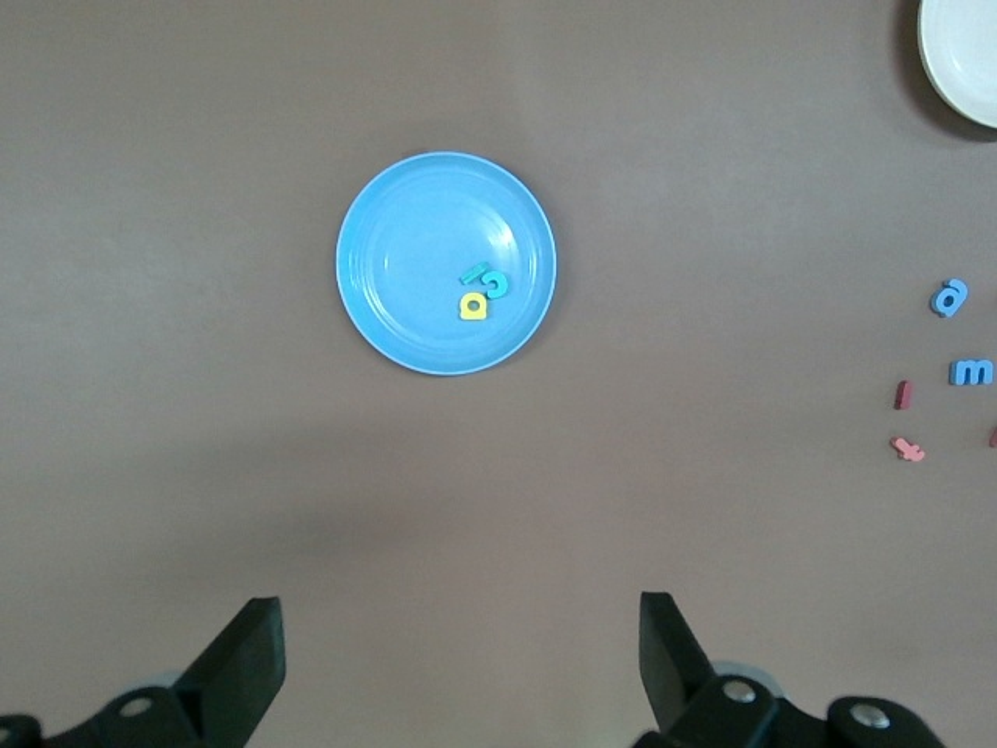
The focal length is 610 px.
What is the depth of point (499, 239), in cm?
55.4
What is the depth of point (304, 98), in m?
0.538
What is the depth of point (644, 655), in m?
0.142
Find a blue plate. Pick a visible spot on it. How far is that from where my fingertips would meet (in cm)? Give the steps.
Where the fingertips would meet: at (465, 609), depth ≈ 16.4 cm
Blue plate: at (438, 217), depth ≈ 54.9 cm
Ahead = object depth - fingertip depth = 54.9 - 16.4 = 38.5 cm
Right of the fingertips ≈ -4.9 cm
Down from the fingertips ≈ -21.1 cm
Straight-line distance = √(ahead² + right² + down²) = √(38.5² + (-4.9)² + (-21.1)²) = 44.2 cm
